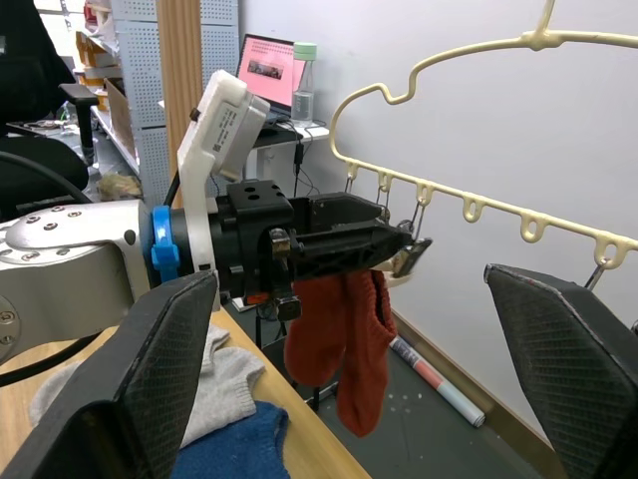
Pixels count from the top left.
Operator: Depth of the spot at (578, 460) from the viewer, in m? Format: JSON
Robot: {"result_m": 0.070}
Operator: I want to know how far the bottle at (303, 81) is from the spot at (286, 268). In m, please. Format: JSON
Robot: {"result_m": 1.257}
Operator: Please tell me the depth of the spot at (286, 268) as seen from the camera. In m, please. Format: JSON
Robot: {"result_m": 0.194}
Operator: What depth does the camera see the bottle at (303, 81) at, in m? Format: JSON
Robot: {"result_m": 1.326}
Operator: What's the 3D distance the spot at (355, 262) to the laptop at (270, 64), in m? Format: JSON
Robot: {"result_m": 1.349}
Operator: Say the depth of the laptop at (270, 64). In m, please. Format: JSON
Robot: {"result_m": 1.389}
Operator: does the spot at (340, 245) exceed 0.5 metres in distance from the camera
Format: JSON
Robot: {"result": false}
Operator: I need to know which is nearer the camera, the spot at (372, 249) or the spot at (564, 392). Format: JSON
Robot: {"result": "spot at (564, 392)"}
